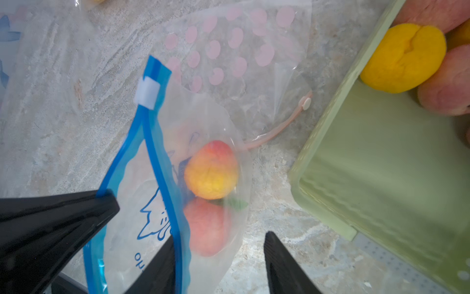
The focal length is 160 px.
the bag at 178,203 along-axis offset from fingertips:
0.006 m
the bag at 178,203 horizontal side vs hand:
left
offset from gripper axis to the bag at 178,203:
0.026 m left, then 0.021 m up
